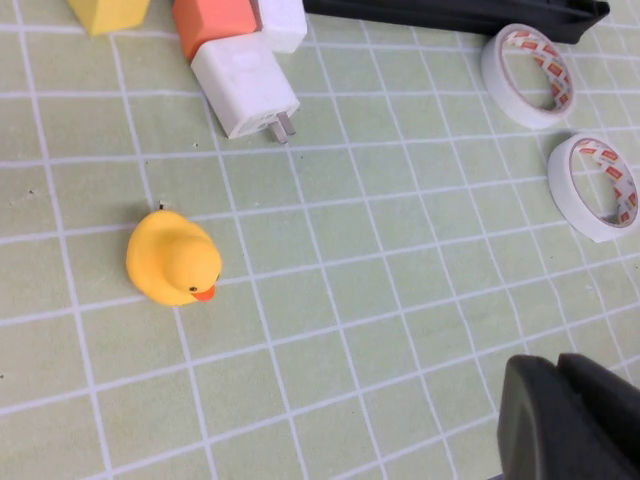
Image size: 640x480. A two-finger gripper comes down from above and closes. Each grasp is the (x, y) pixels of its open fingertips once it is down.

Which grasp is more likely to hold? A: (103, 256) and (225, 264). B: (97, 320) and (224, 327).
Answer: A

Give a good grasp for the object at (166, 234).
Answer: [[112, 221], [227, 306]]

